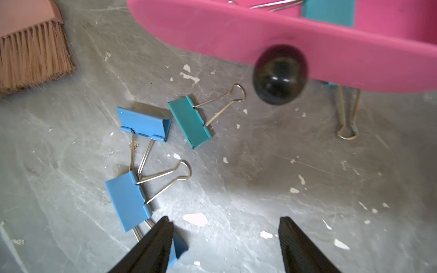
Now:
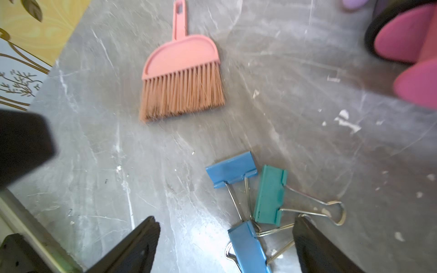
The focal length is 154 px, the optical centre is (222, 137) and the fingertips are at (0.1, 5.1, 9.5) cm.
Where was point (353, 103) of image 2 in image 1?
[193, 57]
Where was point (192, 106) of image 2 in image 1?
[31, 77]
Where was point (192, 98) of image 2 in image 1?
[30, 67]
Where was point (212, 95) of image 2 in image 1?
[52, 62]
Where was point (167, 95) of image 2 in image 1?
out of view
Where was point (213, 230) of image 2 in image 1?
[84, 198]
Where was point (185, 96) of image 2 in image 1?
[20, 66]
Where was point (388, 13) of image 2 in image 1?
out of view
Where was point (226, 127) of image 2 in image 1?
[82, 96]
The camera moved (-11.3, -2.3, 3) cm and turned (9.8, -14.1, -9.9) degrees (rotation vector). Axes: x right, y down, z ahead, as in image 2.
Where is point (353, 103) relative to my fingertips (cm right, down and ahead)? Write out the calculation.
In image 1: (193, 57)
Lens distortion: small
Without the rotation = (193, 57) rotated by (-9.8, 14.1, 9.9) degrees = (243, 88)
Shift in x = 243 − 353 = -110 px
Pixels from centre = 243 − 222 = 21 px
Depth = (focal length × move right − pixels from centre × move ahead) ÷ shift = (154 × (-11.3) − 21 × 3) ÷ (-110) = (-1740.2 − 63) ÷ (-110) = -1803.2 ÷ (-110) = 16.4 cm
Right of the camera ≈ 13.9 cm
Down from the camera ≈ -3.3 cm
Offset = (right, down, depth) − fingertips = (13.9, -3.3, 16.4) − (0.1, 5.1, 9.5) = (13.8, -8.4, 6.9) cm
If I closed now, would that point be between the fingertips? no
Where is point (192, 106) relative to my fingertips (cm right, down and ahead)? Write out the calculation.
In image 1: (31, 77)
Lens distortion: small
Without the rotation = (31, 77) rotated by (-9.8, 14.1, 9.9) degrees = (120, 94)
Shift in x = 120 − 192 = -72 px
Pixels from centre = 120 − 222 = -102 px
Depth = (focal length × move right − pixels from centre × move ahead) ÷ shift = (154 × (-11.3) − (-102) × 3) ÷ (-72) = (-1740.2 − (-306)) ÷ (-72) = -1434.2 ÷ (-72) = 19.9 cm
Right of the camera ≈ -4.0 cm
Down from the camera ≈ -3.7 cm
Offset = (right, down, depth) − fingertips = (-4.0, -3.7, 19.9) − (0.1, 5.1, 9.5) = (-4.1, -8.8, 10.4) cm
If I closed now, would that point be between the fingertips? no
